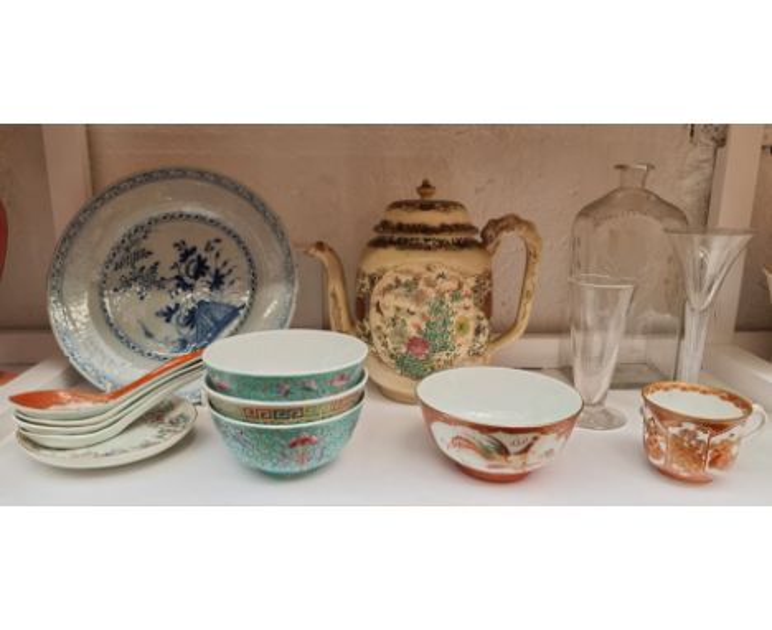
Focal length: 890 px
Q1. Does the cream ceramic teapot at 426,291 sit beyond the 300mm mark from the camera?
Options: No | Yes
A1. Yes

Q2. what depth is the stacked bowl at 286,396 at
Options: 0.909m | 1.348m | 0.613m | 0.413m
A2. 0.613m

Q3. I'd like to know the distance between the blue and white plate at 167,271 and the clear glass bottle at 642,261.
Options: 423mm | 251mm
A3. 423mm

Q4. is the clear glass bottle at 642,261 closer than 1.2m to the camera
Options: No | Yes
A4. Yes

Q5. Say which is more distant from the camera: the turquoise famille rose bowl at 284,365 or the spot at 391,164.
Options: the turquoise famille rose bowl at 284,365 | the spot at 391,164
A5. the spot at 391,164

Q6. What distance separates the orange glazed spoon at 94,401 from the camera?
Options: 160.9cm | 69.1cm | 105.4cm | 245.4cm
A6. 69.1cm

